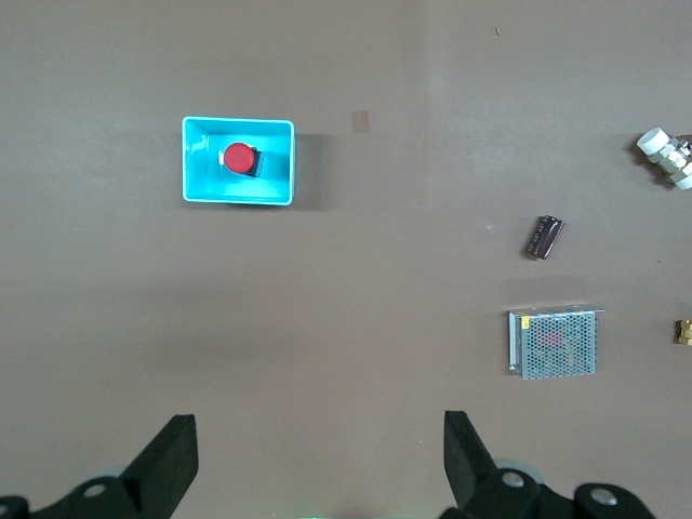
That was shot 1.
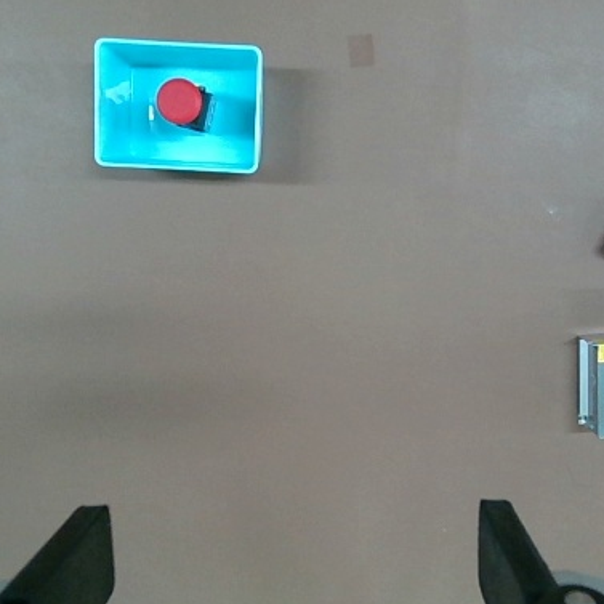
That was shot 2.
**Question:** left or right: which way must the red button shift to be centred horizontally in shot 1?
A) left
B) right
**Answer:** B

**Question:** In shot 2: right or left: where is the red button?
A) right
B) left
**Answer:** B

